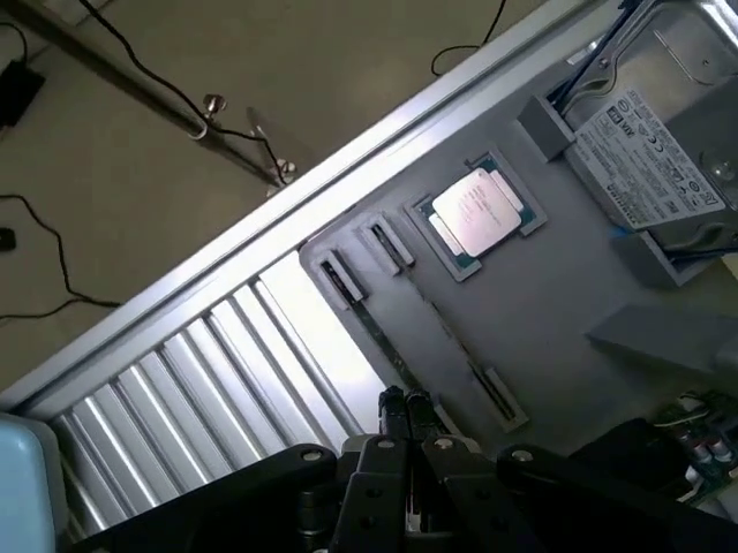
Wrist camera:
> Which is horizontally closer to the image's left edge, the square silver processor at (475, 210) or the hard drive?
the square silver processor
> First claim: the square silver processor is not nearer the camera than the hard drive. Second claim: the hard drive is not nearer the camera than the square silver processor. Which is accurate, the first claim or the second claim?
the first claim
> Considering only the square silver processor and the hard drive, is the hard drive in the foreground or the background?
the foreground
> Would panning the wrist camera slightly left bring the hard drive nearer the image centre?
no
> Reading the image from its top edge downward, does the square silver processor come after the hard drive?
yes
